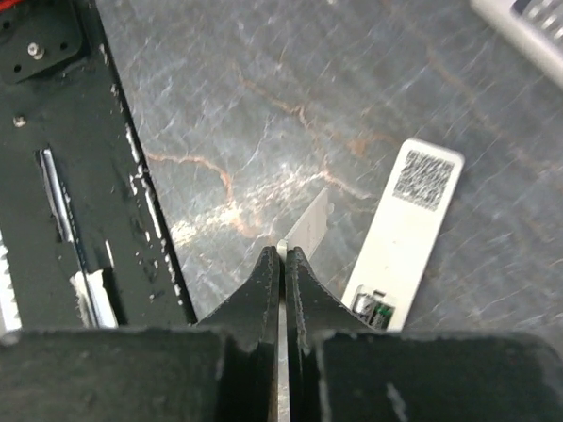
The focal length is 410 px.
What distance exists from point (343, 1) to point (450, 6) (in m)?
0.069

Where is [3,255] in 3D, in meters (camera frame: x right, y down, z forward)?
(-0.196, 0.032, 0.289)

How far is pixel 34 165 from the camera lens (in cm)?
29.5

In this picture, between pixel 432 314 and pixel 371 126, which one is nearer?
pixel 432 314

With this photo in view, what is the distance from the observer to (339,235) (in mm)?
250

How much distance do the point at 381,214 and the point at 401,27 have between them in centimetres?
12.9

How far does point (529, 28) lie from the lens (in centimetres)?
23.0

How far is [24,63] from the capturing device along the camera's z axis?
1.002 feet

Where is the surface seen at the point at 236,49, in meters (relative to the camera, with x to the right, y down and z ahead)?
(-0.031, -0.113, 0.283)

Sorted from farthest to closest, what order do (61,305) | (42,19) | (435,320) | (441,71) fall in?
(42,19), (61,305), (441,71), (435,320)

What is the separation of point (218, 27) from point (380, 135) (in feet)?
0.457

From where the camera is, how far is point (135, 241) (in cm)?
27.5

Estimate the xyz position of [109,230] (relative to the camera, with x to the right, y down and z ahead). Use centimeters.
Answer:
(-11.7, 1.3, 28.0)

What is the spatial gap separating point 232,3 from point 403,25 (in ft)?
0.396

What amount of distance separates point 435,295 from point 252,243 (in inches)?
4.49

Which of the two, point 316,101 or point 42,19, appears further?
point 42,19

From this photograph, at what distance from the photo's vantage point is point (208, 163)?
0.274 metres

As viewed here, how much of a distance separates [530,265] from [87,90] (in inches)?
12.44

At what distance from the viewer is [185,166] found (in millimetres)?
277

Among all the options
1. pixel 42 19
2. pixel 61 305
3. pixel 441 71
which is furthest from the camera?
pixel 42 19

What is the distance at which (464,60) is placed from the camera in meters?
0.252

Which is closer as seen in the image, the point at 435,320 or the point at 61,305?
the point at 435,320

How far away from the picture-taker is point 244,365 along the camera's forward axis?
4.4 centimetres
